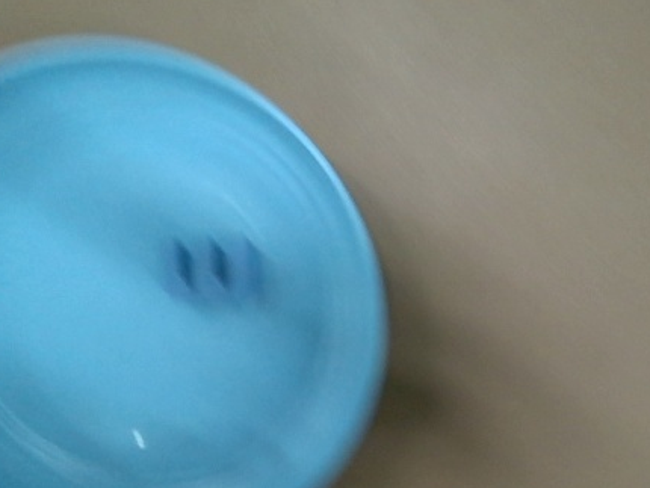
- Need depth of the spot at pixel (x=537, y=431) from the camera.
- 24.1 cm
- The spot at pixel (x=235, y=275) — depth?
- 23.9 cm
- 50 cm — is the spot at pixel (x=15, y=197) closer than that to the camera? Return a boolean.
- True
